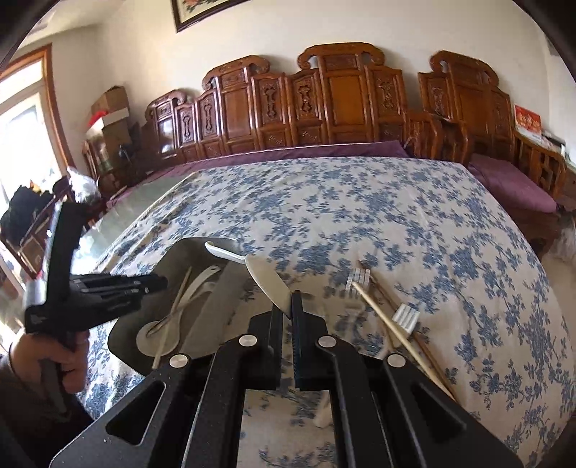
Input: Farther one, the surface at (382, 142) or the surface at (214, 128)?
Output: surface at (214, 128)
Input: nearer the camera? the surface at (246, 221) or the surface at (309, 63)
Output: surface at (246, 221)
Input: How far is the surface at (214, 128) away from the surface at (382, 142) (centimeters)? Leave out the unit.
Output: 111.1
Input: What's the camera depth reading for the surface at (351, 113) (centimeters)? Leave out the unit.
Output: 107.2
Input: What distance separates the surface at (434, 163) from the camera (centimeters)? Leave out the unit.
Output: 53.1
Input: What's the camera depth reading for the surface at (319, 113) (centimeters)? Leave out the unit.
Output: 112.9
